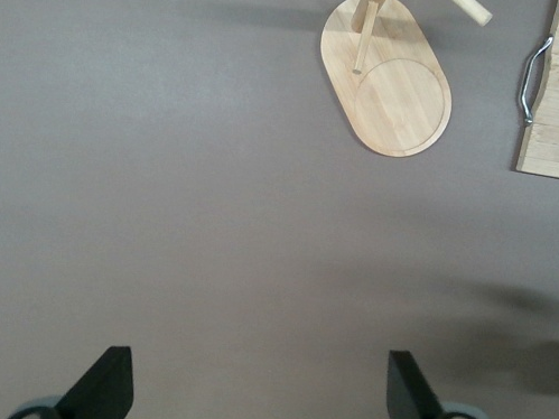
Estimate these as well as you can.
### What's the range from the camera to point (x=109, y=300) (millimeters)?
644

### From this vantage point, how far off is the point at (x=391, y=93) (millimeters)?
570

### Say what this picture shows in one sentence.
A plain grey surface seen from a gripper's camera, with two light wooden items near the top right and the black gripper tips at the bottom.

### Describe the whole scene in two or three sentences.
A mostly empty grey surface fills the view, with soft shadows toward the lower right. Near the top is a rounded wooden base with wooden pegs, and at the right edge is part of a wooden board with a metal handle. Two black gripper fingers show at the bottom edge.

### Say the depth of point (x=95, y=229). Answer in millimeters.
627

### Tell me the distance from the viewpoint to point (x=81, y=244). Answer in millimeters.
631

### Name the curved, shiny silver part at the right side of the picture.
A metal handle

